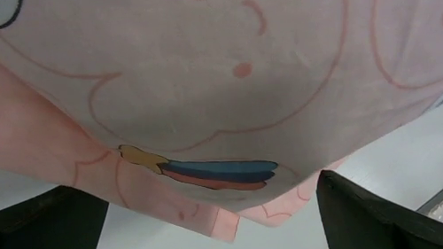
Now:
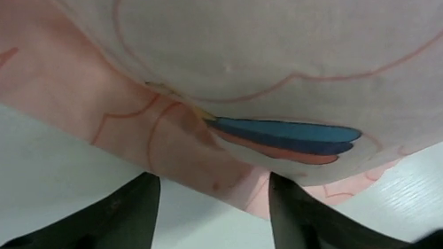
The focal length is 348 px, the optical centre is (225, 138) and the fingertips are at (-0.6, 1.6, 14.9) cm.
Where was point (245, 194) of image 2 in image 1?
[207, 221]
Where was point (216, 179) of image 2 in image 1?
[180, 209]
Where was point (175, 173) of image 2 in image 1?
[145, 206]
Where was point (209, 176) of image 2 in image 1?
[174, 208]
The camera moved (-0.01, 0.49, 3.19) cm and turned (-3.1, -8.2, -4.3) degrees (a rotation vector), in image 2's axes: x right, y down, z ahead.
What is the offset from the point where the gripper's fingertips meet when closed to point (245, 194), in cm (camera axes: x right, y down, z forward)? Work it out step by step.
Match in image 1: (207, 221)
Lens distortion: small
With the camera's turn undone = (207, 221) rotated by (3.1, 8.2, 4.3) degrees = (251, 202)
Parallax in y = 202 - 194 = 8 px, too small to triangulate
Depth by eye: about 16.1 cm
Right of the camera = (x - centre x) * depth / focal length = (245 - 225) * 16.1 / 348 = 0.9 cm
Down from the camera = (y - centre y) * depth / focal length = (194 - 138) * 16.1 / 348 = 2.6 cm
From the fingertips = (right, down, depth) - fingertips = (0.9, 2.6, 16.1) - (-0.6, 1.6, 14.9) = (1.5, 1.0, 1.2) cm
Between the fingers? maybe
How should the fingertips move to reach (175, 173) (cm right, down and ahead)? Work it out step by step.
Match in image 1: (145, 206)
Lens distortion: too large to triangulate
Depth by eye: about 14.3 cm
Right of the camera = (x - centre x) * depth / focal length = (175 - 225) * 14.3 / 348 = -2.1 cm
Down from the camera = (y - centre y) * depth / focal length = (173 - 138) * 14.3 / 348 = 1.4 cm
From the fingertips = (right, down, depth) - fingertips = (-2.1, 1.4, 14.3) - (-0.6, 1.6, 14.9) = (-1.5, -0.2, -0.6) cm
Between the fingers? yes
